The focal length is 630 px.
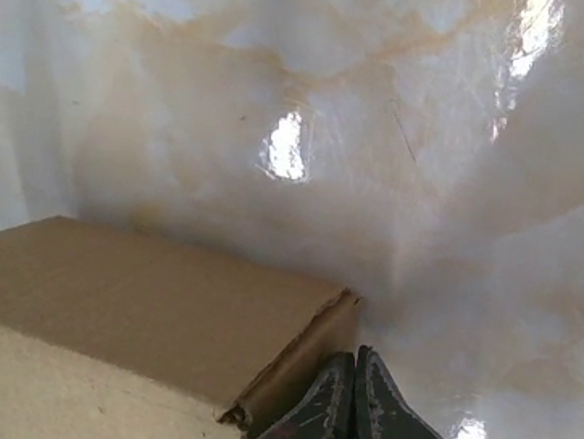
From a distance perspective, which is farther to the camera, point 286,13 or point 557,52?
point 286,13

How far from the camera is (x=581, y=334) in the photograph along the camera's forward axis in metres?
0.127

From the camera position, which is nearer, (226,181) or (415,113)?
(415,113)

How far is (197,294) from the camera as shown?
0.478 feet

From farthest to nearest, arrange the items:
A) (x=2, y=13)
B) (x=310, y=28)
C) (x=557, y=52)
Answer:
(x=2, y=13)
(x=310, y=28)
(x=557, y=52)

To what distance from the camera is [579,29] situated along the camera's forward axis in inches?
4.31

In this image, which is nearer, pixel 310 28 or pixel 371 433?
pixel 371 433

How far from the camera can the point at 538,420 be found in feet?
0.454

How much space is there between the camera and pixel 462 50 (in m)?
0.121

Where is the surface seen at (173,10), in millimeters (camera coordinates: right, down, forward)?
(-26, -46, 150)

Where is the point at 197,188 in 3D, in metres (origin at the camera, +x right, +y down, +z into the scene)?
(-0.023, -0.008, 0.165)

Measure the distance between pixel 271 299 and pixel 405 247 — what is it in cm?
3.2

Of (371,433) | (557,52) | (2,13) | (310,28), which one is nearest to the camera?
(371,433)

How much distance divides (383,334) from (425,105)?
5.7 centimetres

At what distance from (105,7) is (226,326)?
3.23 inches

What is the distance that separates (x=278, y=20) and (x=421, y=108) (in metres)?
0.036

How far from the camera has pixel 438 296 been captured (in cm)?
14.1

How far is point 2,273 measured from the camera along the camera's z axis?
0.152 metres

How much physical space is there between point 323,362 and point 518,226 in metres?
0.052

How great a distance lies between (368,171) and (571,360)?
0.061m

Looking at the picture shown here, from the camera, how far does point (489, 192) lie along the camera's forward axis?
127 millimetres

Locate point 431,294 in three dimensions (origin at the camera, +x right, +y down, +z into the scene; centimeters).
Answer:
(3.2, 1.7, 14.1)

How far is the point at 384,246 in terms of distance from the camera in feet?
0.470
